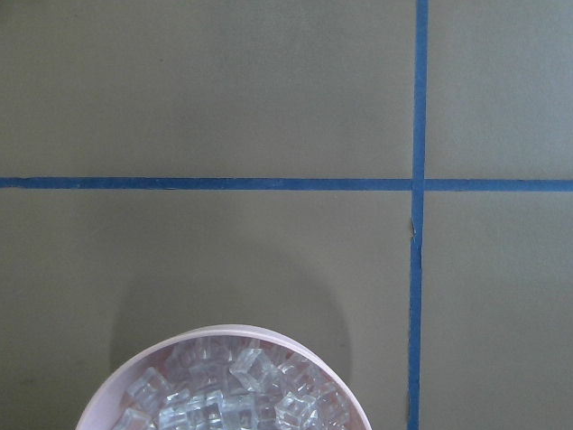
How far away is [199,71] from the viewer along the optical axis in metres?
0.352

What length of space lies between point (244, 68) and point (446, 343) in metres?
0.294

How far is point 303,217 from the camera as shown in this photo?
358mm

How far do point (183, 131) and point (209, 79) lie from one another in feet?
0.162

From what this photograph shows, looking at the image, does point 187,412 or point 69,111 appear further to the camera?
point 69,111

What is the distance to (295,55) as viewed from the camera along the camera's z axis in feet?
1.153

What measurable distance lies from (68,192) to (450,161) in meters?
0.327

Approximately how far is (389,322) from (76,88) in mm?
333

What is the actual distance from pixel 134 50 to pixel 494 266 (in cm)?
35.9

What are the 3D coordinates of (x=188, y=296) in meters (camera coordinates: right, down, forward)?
(-0.085, 0.070, 0.360)

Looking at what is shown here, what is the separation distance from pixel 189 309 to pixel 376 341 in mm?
164

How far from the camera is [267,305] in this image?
0.360 metres

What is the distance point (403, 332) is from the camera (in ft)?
1.188

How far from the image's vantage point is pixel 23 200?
13.98 inches

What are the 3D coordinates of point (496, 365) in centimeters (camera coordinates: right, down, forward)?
(18.4, 13.2, 36.4)

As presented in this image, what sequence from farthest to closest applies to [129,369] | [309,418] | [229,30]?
[229,30] > [309,418] > [129,369]

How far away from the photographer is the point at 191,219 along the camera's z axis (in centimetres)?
35.7

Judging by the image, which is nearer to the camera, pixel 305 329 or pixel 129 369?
pixel 129 369

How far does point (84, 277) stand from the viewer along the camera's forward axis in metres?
0.358

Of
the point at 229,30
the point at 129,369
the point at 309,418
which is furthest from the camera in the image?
the point at 229,30

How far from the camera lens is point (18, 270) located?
35.8 cm

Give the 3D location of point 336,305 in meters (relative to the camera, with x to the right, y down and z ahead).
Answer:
(0.043, 0.078, 0.361)

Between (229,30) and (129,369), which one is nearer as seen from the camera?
(129,369)
